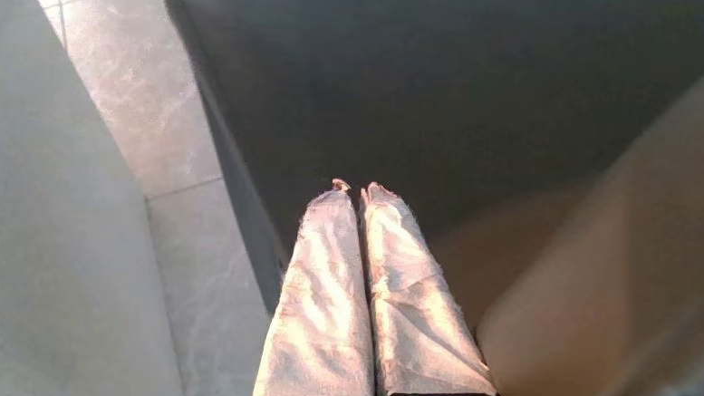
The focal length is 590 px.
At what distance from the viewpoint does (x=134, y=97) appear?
1211 mm

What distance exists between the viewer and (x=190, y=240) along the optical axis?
983 mm

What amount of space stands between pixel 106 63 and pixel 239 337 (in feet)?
2.432

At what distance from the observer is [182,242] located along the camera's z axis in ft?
3.218

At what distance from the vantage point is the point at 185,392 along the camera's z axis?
830 mm

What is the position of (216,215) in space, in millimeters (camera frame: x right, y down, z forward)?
(-234, 30, 1014)

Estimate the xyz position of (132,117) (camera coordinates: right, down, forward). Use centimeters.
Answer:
(-44.2, -16.3, 117.3)

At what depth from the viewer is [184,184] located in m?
1.062

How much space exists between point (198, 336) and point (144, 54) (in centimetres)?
70.6

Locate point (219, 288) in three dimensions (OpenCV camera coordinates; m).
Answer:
(-0.212, 0.146, 0.930)

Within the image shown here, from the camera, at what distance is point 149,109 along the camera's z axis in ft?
3.896

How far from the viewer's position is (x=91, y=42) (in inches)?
52.11

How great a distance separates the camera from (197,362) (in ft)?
2.812

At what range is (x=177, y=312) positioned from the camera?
0.908m
